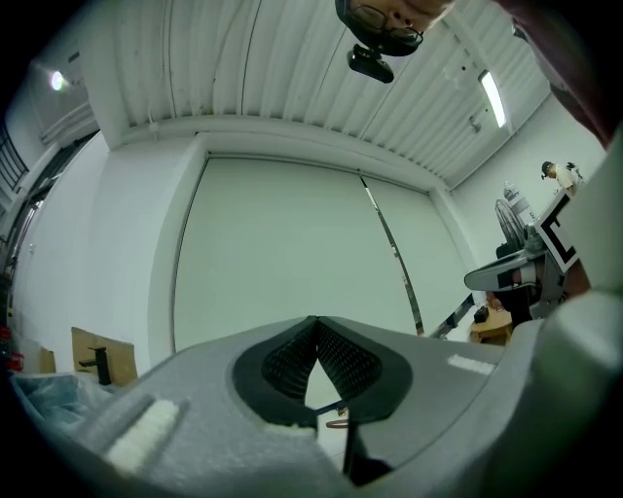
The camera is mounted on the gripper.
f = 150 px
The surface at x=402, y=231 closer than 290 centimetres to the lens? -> Yes.
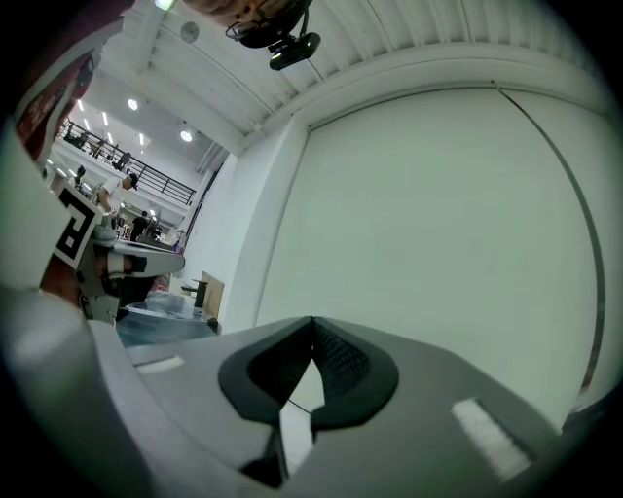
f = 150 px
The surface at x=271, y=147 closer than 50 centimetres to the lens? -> No.
